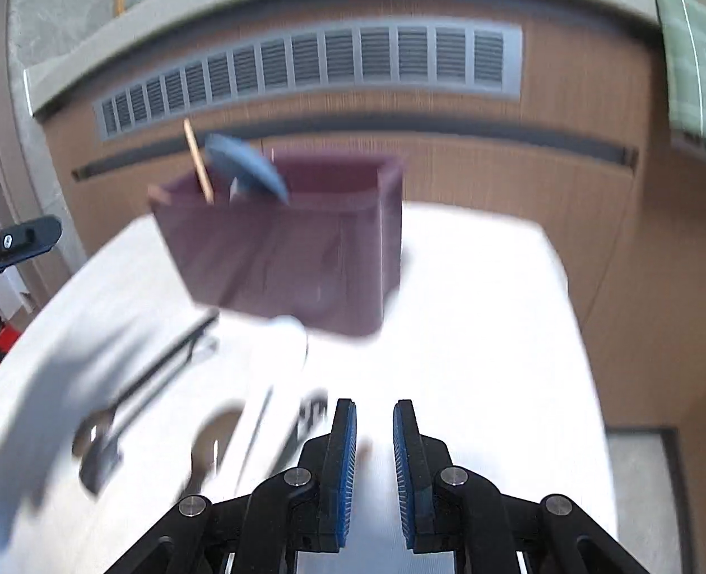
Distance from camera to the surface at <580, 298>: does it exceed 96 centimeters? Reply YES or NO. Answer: NO
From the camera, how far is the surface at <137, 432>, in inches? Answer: Somewhere near 7.2 inches.
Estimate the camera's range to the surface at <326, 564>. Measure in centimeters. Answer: Somewhere near 12.0 centimeters.
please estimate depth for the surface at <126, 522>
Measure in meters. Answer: 0.131 meters, roughly.
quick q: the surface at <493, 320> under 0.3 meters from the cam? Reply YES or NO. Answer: YES
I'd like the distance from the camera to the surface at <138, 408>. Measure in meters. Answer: It's about 0.197 meters away.
